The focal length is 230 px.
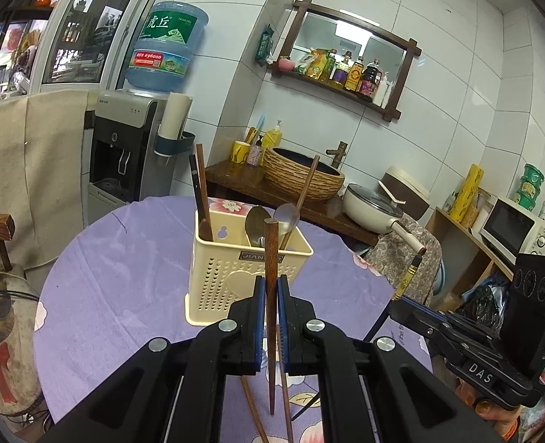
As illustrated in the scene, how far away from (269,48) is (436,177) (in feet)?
3.934

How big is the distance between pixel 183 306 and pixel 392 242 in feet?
2.808

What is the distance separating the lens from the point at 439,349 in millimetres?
107

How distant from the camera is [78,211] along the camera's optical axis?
2.544ft

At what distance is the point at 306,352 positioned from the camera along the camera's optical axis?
0.069 meters

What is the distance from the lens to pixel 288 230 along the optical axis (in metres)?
0.313

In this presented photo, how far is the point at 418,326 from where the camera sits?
12.9cm

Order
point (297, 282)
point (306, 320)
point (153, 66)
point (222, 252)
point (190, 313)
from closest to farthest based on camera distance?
point (306, 320), point (222, 252), point (190, 313), point (297, 282), point (153, 66)

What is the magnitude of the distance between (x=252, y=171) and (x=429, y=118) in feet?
3.612

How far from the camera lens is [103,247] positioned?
0.335m

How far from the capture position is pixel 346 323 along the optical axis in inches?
15.19

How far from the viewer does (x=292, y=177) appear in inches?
34.86

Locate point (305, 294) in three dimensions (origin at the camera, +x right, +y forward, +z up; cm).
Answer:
(6.6, 43.2, -14.5)

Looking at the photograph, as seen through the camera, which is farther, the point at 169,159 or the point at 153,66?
the point at 169,159

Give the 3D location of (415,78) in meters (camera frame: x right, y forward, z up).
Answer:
(0.836, 0.937, 0.839)

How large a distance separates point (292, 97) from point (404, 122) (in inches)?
26.04

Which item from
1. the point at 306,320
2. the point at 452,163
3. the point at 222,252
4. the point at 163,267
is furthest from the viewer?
the point at 452,163

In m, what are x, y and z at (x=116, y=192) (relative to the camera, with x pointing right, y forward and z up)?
(-0.662, 0.794, 0.125)

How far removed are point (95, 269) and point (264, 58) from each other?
102.4 centimetres

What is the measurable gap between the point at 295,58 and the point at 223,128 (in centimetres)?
62.0

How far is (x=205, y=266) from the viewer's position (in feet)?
0.786

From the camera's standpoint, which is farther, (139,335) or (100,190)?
(100,190)

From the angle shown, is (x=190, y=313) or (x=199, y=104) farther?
(x=199, y=104)
